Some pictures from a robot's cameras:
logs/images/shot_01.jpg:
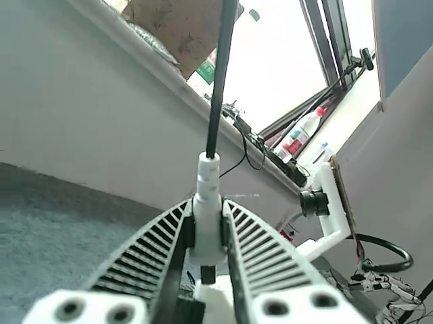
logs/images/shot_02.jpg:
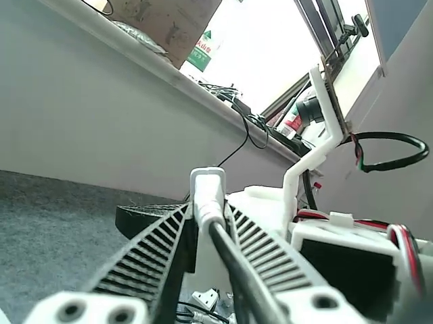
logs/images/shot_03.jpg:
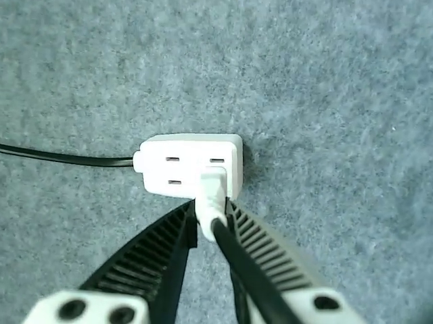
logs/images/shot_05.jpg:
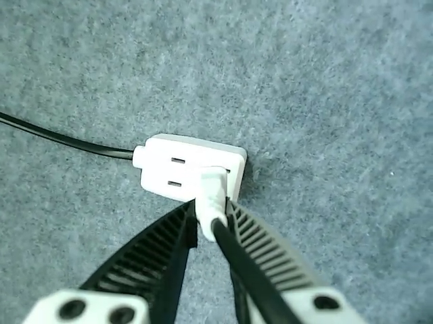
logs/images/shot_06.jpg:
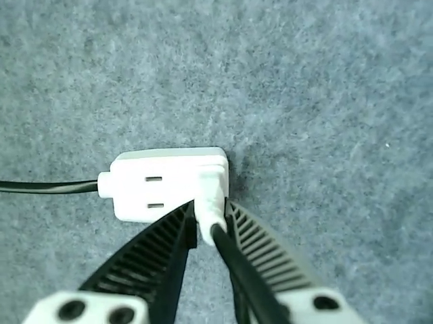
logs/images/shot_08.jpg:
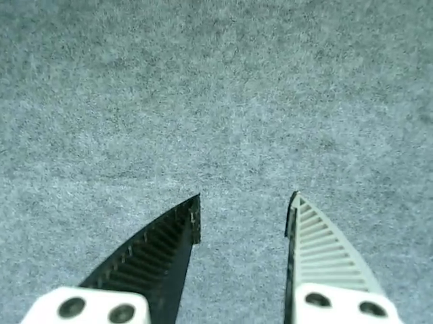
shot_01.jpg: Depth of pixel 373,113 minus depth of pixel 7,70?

76.5 cm.

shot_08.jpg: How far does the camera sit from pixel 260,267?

22.8 cm.

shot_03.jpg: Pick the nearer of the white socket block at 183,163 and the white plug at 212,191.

The white plug.

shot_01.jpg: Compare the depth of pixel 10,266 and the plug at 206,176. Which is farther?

Pixel 10,266.

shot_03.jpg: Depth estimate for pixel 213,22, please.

14.0 cm.

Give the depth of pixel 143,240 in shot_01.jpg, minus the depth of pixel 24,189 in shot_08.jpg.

-12.1 cm.

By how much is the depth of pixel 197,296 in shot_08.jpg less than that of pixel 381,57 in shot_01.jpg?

78.6 cm.

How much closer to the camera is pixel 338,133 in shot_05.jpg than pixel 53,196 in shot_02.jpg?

30.6 cm.

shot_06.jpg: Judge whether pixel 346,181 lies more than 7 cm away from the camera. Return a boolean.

True

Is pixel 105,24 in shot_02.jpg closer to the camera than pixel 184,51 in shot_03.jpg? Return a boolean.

False

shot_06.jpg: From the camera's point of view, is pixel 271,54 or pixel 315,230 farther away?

Pixel 315,230.

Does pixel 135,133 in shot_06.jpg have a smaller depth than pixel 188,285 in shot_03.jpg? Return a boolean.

True

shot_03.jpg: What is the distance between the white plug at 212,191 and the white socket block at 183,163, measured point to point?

2.8 cm.

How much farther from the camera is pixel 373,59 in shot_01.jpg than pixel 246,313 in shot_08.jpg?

87.4 cm.

